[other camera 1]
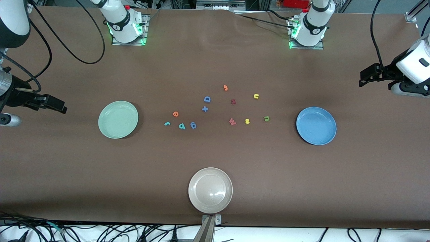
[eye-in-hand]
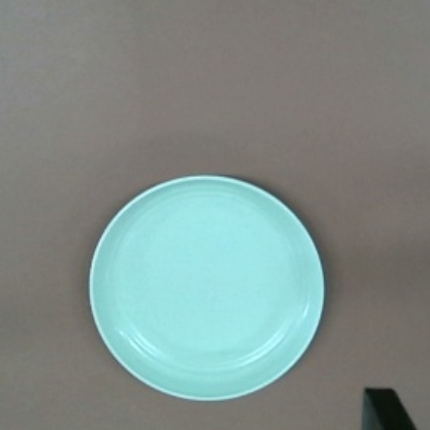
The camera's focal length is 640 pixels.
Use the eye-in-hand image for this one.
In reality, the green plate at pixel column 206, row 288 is 7.8 inches wide.
